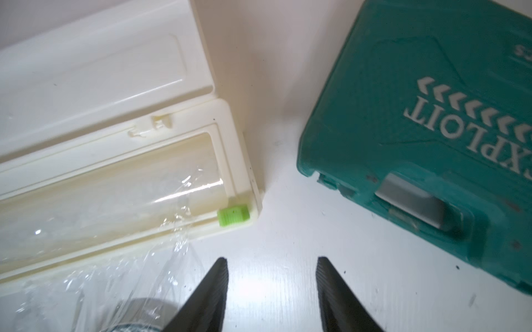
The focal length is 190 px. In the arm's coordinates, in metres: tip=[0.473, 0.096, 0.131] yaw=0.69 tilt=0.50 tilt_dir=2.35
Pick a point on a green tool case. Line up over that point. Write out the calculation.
Green tool case: at (416, 137)
Spot straight below the gripper: (273, 215)
Offset right in the image ≈ 0.119 m
Offset up in the image ≈ 0.073 m
Image right, in the arm's axes = (cos(yaw), sin(yaw)) = (cos(0.69), sin(0.69)) = (0.771, 0.637)
Image up, in the arm's axes = (-sin(yaw), cos(yaw)) = (-0.637, 0.771)
Move = offset right × image right + offset up × image up = 0.119 × (0.771, 0.637) + 0.073 × (-0.637, 0.771) = (0.045, 0.132) m
Target = tip + move = (0.473, 0.096) + (0.045, 0.132) = (0.518, 0.228) m
Length of the move = √(0.045² + 0.132²) = 0.139 m
Already lined up (within 0.02 m)? 0.139 ≥ 0.02, so no
